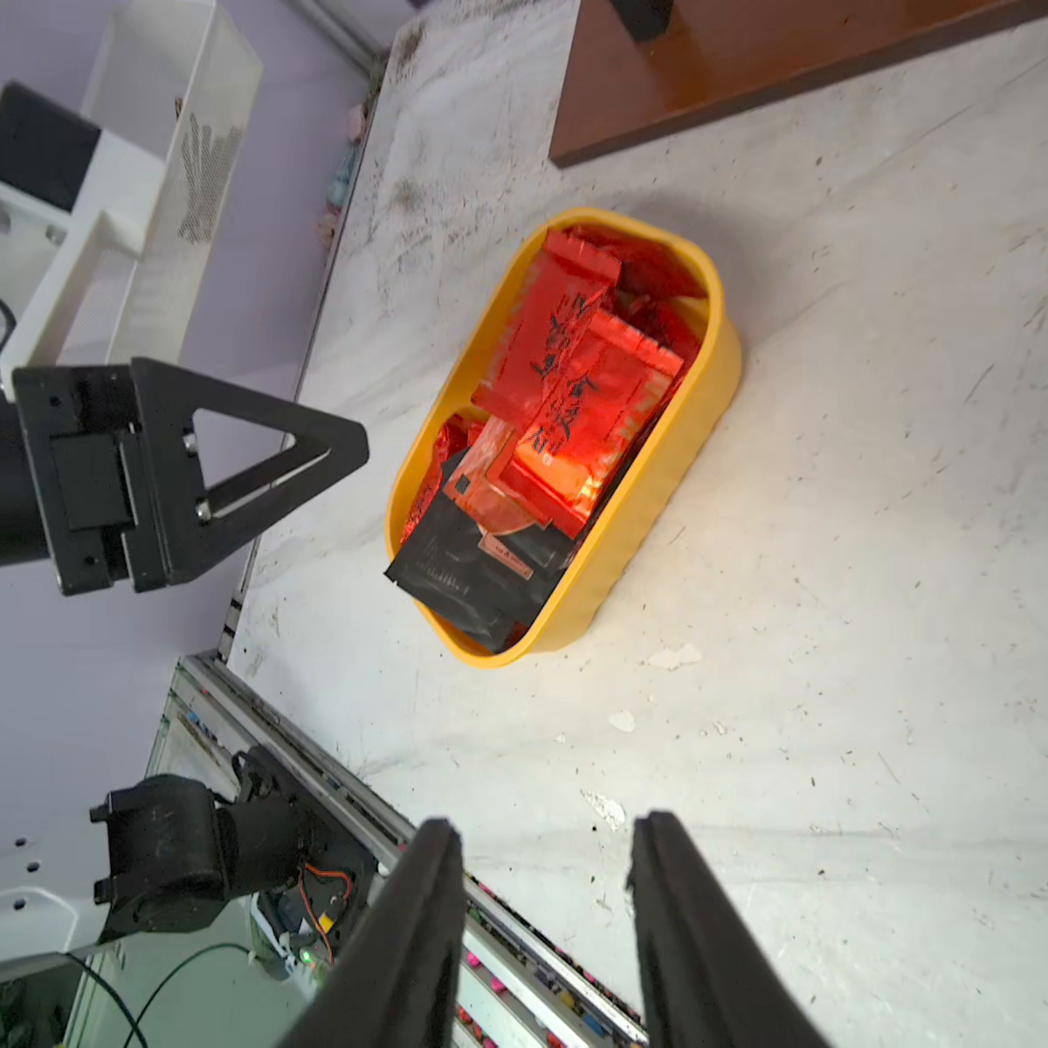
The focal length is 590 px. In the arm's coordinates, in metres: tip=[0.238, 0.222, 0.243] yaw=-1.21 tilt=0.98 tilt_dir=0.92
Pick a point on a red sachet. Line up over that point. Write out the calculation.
Red sachet: at (572, 274)
Where the gripper would land: (857, 768)
Offset right in the picture ≈ -0.094 m
Offset up in the picture ≈ 0.243 m
Picture right, in the arm's axes = (cos(yaw), sin(yaw)) = (cos(-1.21), sin(-1.21)) = (0.353, -0.936)
Picture up, in the arm's axes = (-sin(yaw), cos(yaw)) = (0.936, 0.353)
Move = offset right * picture right + offset up * picture up = -0.094 * (0.353, -0.936) + 0.243 * (0.936, 0.353) = (0.194, 0.174) m
New position = tip + move = (0.238, 0.222) + (0.194, 0.174) = (0.432, 0.396) m
Length of the move = sqrt(0.194^2 + 0.174^2) = 0.261 m
Already lined up (within 0.02 m)? 0.261 >= 0.02, so no
